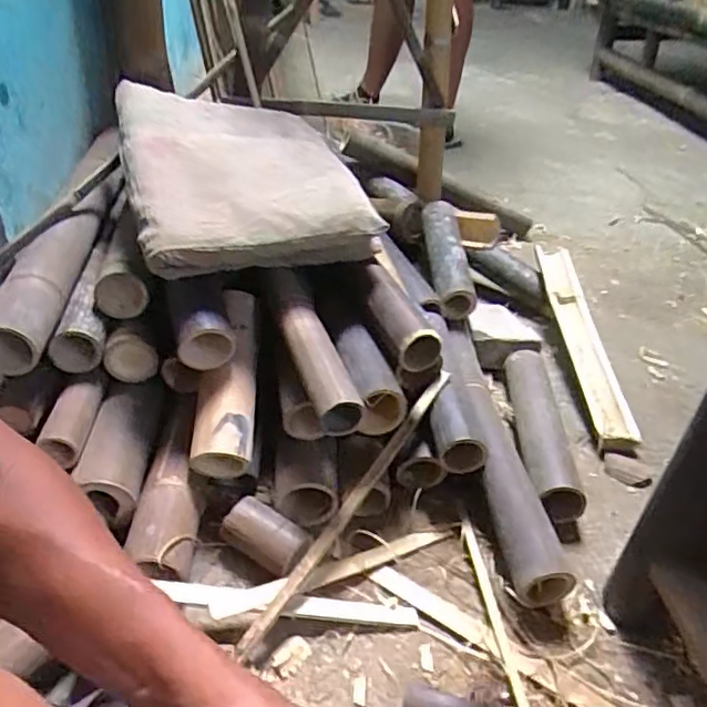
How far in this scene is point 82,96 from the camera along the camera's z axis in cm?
106.0

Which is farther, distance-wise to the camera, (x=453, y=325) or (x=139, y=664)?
(x=453, y=325)

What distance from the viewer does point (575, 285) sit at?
1.108 meters

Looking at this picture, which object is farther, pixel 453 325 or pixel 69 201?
pixel 453 325

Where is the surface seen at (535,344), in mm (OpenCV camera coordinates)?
(301, -16, 1026)

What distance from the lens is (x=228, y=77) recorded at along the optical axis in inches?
50.44

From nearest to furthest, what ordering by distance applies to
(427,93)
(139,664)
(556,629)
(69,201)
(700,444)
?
(139,664)
(700,444)
(556,629)
(69,201)
(427,93)

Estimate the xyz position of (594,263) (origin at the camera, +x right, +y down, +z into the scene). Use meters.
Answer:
(0.541, -0.203, 1.394)

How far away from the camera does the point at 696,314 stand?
3.836 feet

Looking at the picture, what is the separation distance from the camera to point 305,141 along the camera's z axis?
0.937 m

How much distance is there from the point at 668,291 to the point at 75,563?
4.091ft

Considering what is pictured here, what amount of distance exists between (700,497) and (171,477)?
0.551 metres

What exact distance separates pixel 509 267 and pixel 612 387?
0.317 meters

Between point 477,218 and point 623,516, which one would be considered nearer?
point 623,516

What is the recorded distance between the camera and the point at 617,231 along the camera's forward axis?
4.900 feet

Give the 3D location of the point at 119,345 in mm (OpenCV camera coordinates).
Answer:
(-300, -11, 796)

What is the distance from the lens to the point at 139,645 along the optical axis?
320 millimetres

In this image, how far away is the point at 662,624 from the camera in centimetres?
67.1

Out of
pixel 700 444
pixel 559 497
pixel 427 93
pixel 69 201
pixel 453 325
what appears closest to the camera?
pixel 700 444

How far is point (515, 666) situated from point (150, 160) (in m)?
0.727

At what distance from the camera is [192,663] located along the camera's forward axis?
1.043 ft

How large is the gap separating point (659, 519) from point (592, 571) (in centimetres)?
16.2

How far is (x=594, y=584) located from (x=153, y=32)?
115.2 centimetres
